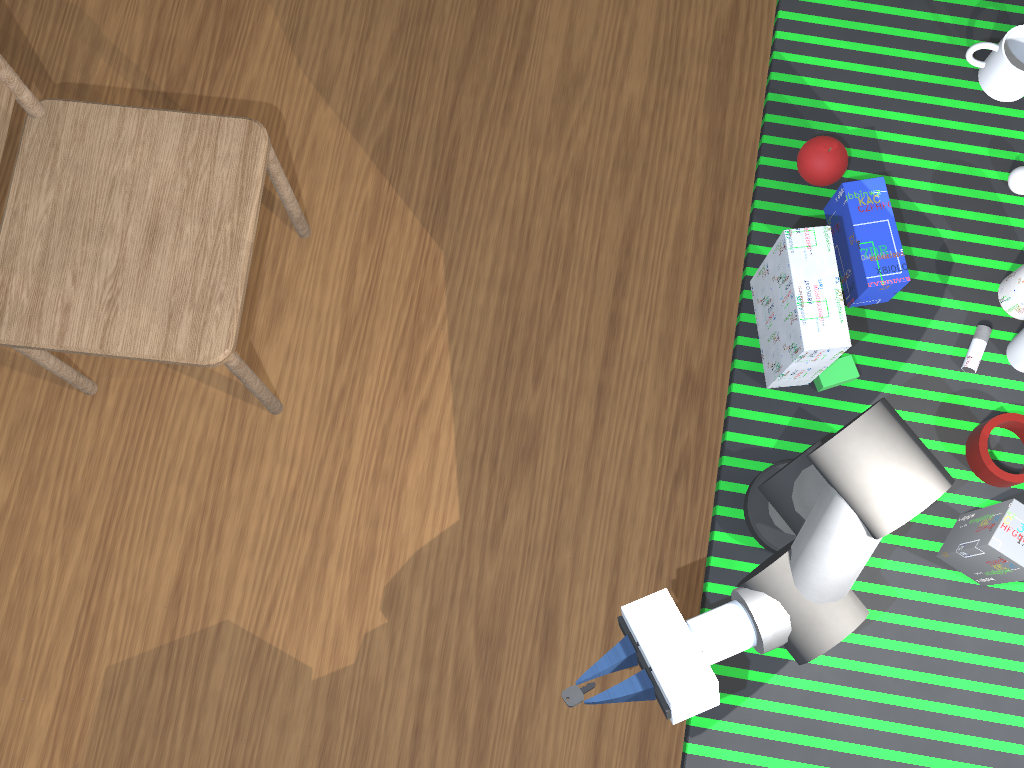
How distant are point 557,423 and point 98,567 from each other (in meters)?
0.944

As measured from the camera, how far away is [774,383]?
159.8cm

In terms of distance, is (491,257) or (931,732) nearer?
(931,732)

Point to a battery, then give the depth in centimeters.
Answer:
(976, 349), 162.2 centimeters

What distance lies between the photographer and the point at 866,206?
158.9 centimetres

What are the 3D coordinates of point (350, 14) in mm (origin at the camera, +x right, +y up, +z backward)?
(-357, 816, -2471)

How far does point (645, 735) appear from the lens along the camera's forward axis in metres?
2.117

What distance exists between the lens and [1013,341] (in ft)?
5.305

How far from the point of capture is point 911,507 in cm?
112.1

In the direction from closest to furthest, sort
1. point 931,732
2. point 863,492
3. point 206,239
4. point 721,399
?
point 863,492, point 931,732, point 206,239, point 721,399

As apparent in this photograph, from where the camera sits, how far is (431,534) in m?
2.204

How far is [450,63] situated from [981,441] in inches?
55.83

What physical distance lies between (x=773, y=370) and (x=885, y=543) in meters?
0.290

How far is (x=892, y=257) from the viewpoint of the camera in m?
1.572

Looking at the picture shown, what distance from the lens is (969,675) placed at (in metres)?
1.534

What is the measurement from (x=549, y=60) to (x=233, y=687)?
145.9 cm

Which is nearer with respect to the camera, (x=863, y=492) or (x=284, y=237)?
(x=863, y=492)

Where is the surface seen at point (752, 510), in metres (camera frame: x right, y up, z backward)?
(0.333, -0.175, -1.551)
